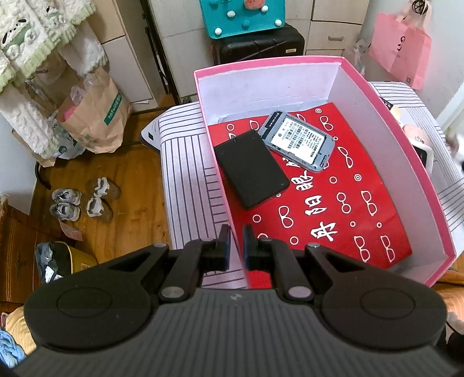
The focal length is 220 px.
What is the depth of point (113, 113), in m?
0.868
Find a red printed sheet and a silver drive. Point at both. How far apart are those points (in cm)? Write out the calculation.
Red printed sheet: at (348, 209), depth ≈ 23.6 cm
Silver drive: at (298, 142), depth ≈ 27.6 cm
Offset in the image plane ≈ 10.0 cm
Depth offset = 27.6 - 23.6 = 4.0 cm
Straight-line distance = sqrt(offset in the image plane^2 + depth offset^2) = sqrt(10.0^2 + 4.0^2) = 10.8 cm
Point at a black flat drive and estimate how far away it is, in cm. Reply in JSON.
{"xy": [250, 170], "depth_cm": 25.9}
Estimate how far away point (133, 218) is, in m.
0.957
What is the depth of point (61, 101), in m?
0.843
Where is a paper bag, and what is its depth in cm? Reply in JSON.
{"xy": [96, 115], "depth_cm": 77.6}
